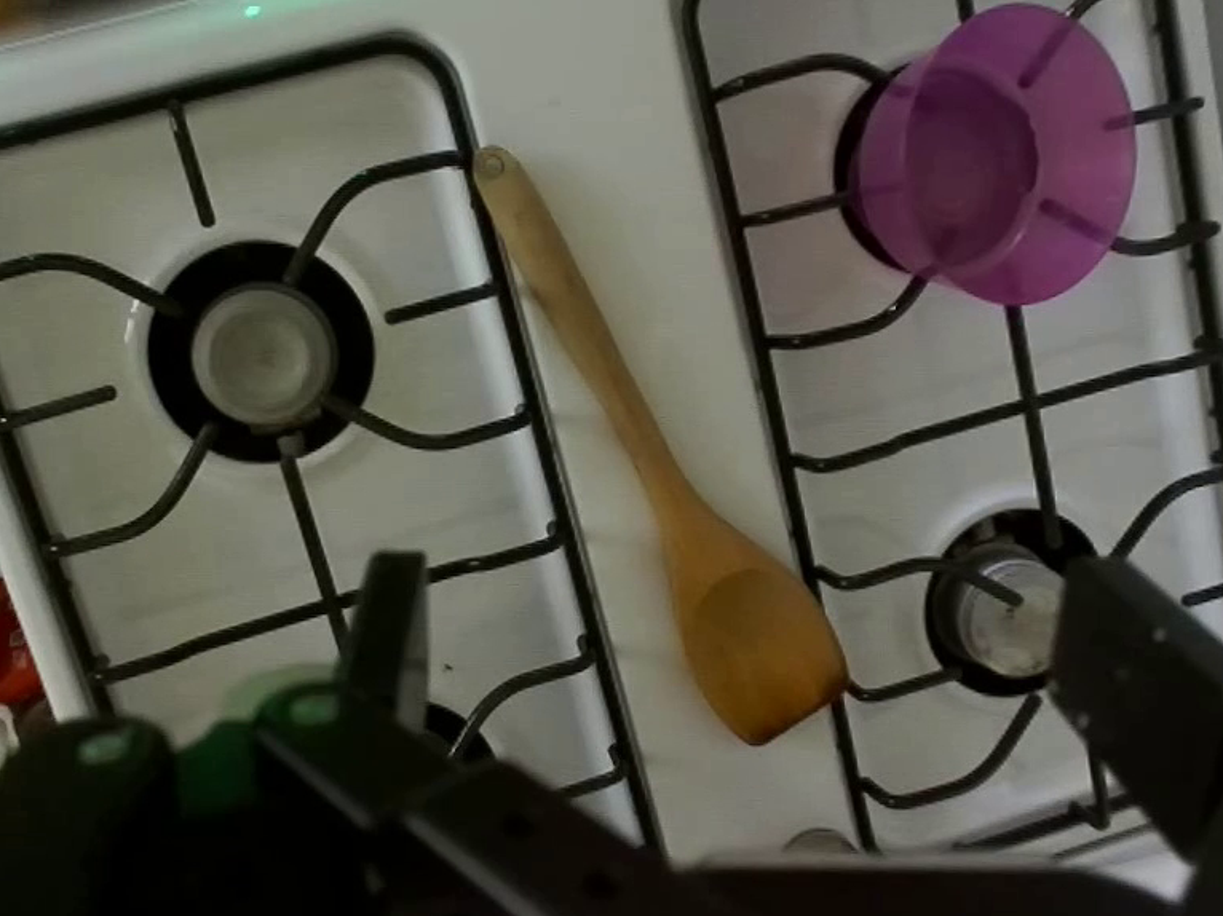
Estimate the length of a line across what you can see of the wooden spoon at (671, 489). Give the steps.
True size ≈ 30.4 cm
Opposite edges: (484, 151), (799, 718)
Size in the image = √((799 - 484)² + (718 - 151)²) = 649 px
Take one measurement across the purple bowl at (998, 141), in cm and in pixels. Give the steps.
True size ≈ 12.7 cm
Opposite edges: (891, 257), (1118, 73)
Size in the image = √((1118 - 891)² + (257 - 73)²) = 292 px
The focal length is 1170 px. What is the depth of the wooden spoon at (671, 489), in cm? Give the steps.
Depth = focal length · true size / size in the image = 1170 · 30.4 / 649 = 54.8 cm
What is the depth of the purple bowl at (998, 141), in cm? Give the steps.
Depth = focal length · true size / size in the image = 1170 · 12.7 / 292 = 50.9 cm
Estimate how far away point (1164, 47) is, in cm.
54.9
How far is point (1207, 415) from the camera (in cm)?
58.7
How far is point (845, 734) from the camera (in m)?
0.587
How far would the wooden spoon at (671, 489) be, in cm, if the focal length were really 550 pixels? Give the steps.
Depth = focal length · true size / size in the image = 550 · 30.4 / 649 = 25.8 cm
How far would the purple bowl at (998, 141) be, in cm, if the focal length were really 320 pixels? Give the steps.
Depth = focal length · true size / size in the image = 320 · 12.7 / 292 = 13.9 cm
